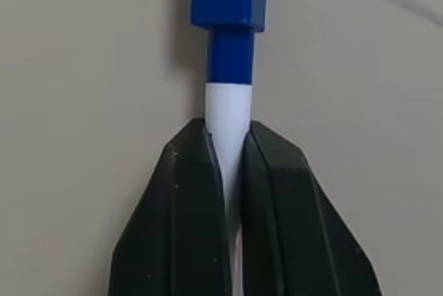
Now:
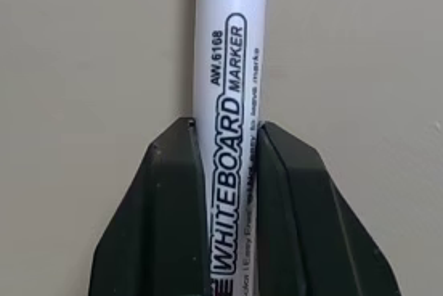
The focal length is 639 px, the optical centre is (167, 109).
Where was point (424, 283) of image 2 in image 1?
out of view
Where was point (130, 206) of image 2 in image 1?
on the gripper
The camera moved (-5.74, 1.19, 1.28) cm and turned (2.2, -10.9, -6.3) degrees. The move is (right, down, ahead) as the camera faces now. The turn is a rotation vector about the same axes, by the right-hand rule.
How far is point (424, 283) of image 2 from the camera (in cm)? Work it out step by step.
Match in image 1: out of view, so can't triangulate
Depth by eye ≈ 12.5 cm
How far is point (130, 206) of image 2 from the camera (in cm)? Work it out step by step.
Match in image 1: it moves with the camera, so can't triangulate
Depth by eye ≈ 9.7 cm
